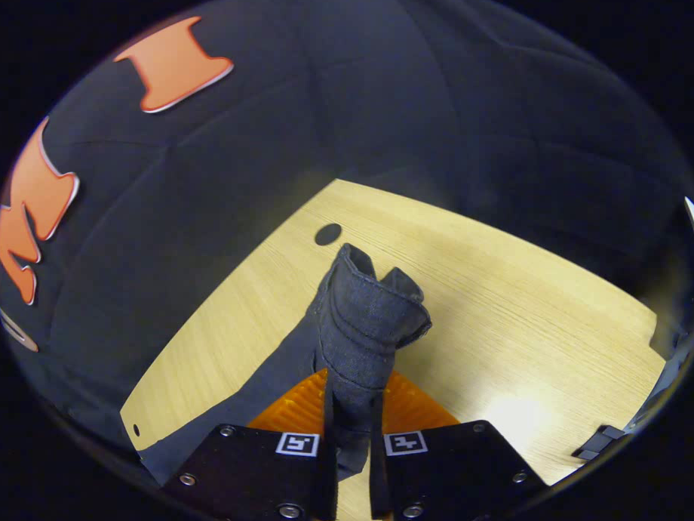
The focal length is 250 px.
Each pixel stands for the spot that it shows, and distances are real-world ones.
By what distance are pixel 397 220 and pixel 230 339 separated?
0.369m

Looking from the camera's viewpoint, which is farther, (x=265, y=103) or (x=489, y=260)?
(x=265, y=103)

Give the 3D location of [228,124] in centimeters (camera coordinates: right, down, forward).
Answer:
(-20.6, -26.9, 32.1)

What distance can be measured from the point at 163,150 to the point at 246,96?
0.178m

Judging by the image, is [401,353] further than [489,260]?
No

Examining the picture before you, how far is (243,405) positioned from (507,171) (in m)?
0.844

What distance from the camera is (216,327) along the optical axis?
398 millimetres

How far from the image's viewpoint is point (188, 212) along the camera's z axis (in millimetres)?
363

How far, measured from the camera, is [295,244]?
0.465 m

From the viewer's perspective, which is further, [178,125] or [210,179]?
[210,179]

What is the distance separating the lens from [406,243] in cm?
35.6

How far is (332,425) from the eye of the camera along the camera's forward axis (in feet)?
0.250

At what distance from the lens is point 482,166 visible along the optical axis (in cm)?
56.3

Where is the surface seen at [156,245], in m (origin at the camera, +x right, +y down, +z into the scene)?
(-0.352, -0.036, 0.345)

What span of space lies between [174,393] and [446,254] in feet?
1.918

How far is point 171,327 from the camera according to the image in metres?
0.442

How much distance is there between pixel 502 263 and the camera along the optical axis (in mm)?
268

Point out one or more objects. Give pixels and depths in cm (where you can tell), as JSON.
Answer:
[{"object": "wooden table", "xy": [527, 306], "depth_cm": 21.7}, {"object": "dark blue jeans", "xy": [371, 323]}]
